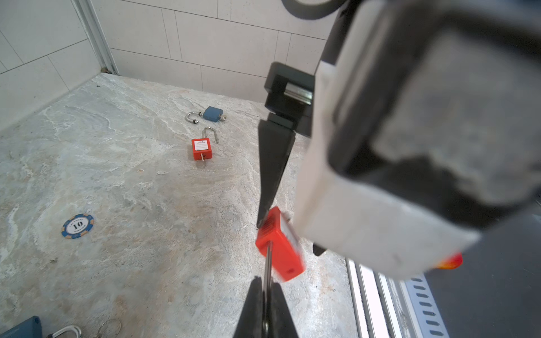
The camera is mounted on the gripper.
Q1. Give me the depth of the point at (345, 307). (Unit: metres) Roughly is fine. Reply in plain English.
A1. The point at (345, 307) lies at roughly 0.28 m from the camera.

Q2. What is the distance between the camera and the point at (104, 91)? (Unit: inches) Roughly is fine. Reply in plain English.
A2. The camera sees the point at (104, 91) at a depth of 21 in.

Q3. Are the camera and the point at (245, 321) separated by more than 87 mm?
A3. No

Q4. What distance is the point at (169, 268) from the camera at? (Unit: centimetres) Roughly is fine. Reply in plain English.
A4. The point at (169, 268) has a depth from the camera of 28 cm.

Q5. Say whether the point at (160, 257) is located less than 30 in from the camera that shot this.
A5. Yes

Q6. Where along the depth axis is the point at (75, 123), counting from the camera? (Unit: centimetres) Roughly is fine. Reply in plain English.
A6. The point at (75, 123) appears at a camera distance of 44 cm.

